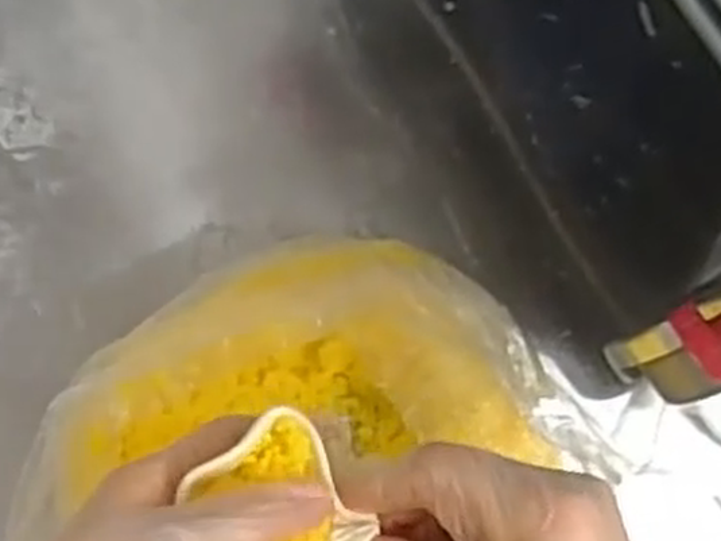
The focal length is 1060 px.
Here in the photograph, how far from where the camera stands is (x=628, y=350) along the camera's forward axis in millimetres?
575

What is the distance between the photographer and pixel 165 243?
584 mm

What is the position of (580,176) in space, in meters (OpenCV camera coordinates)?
(0.120, -0.053, 0.634)

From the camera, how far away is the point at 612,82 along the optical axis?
25.34 inches

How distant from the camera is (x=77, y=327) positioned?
22.20 inches

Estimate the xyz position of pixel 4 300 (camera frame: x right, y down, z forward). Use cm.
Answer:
(-19.6, 1.6, 55.8)

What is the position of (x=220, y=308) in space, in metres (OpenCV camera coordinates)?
(-0.070, 0.019, 0.516)

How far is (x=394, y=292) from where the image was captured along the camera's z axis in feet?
1.530

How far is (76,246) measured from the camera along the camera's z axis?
572mm

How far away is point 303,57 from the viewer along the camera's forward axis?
618 millimetres

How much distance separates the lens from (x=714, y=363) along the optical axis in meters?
0.466

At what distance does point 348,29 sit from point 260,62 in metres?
0.055

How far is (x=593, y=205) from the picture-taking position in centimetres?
63.2
